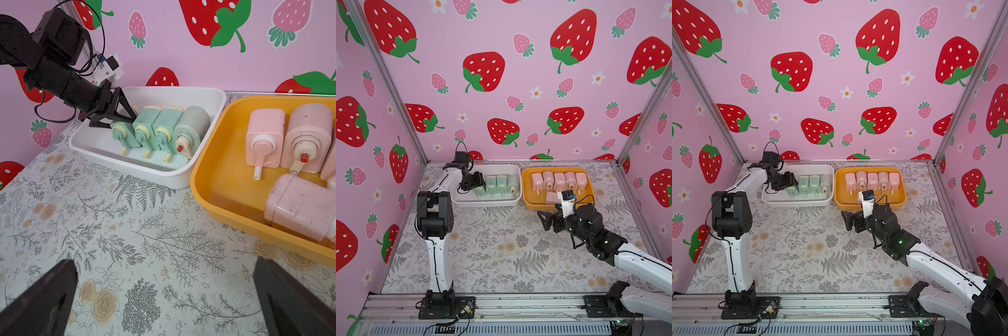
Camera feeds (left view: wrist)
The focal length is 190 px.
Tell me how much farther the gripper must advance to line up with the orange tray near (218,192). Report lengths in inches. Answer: 8.9 inches
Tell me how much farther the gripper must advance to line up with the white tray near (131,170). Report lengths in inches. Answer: 10.8 inches
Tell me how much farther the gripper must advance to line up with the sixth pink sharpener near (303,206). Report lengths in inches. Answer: 4.2 inches
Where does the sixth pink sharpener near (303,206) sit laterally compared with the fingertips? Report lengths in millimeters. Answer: right by 154 millimeters
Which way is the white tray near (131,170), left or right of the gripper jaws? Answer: left
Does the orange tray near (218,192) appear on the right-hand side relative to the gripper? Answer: yes
